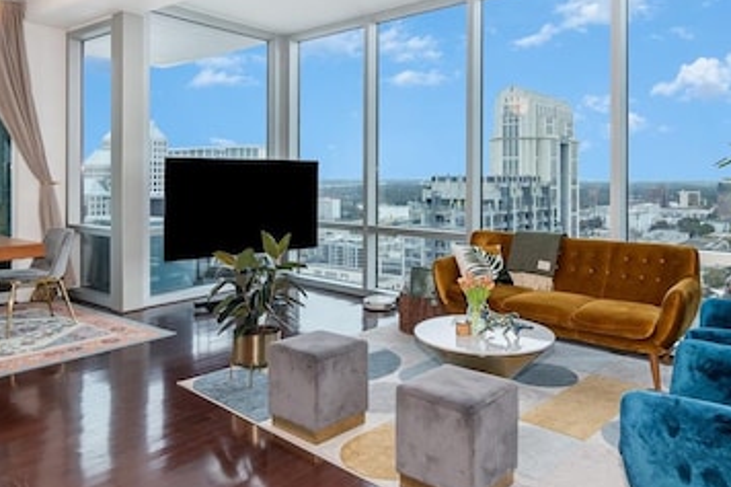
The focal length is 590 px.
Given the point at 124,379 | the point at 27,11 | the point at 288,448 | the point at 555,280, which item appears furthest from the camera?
the point at 27,11

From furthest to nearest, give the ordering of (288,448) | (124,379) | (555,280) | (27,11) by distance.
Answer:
1. (27,11)
2. (555,280)
3. (124,379)
4. (288,448)

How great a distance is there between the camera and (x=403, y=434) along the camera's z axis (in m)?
2.55

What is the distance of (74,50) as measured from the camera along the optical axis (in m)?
6.65

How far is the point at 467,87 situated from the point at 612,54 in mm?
1485

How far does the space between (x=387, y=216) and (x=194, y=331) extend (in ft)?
8.27

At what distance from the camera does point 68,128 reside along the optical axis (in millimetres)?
6719

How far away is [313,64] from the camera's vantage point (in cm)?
731

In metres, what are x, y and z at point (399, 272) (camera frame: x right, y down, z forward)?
(0.40, 0.31, 6.69)

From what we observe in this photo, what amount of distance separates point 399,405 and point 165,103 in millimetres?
5154

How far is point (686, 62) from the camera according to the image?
4.49 metres

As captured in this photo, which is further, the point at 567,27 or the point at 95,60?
the point at 95,60

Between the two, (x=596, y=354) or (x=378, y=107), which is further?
(x=378, y=107)

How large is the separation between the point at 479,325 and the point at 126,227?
13.3 feet

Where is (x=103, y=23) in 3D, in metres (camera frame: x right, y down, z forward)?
(-2.72, -2.31, 6.15)

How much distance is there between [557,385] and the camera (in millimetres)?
3810

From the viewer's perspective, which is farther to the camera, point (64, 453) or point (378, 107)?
point (378, 107)

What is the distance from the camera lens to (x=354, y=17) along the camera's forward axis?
21.9 ft

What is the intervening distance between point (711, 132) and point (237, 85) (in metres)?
5.22

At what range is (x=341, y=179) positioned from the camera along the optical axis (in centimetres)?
714

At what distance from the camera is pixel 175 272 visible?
264 inches

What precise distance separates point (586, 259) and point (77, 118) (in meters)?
5.67

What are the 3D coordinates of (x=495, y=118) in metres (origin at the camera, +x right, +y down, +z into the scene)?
(1.30, -1.25, 5.69)
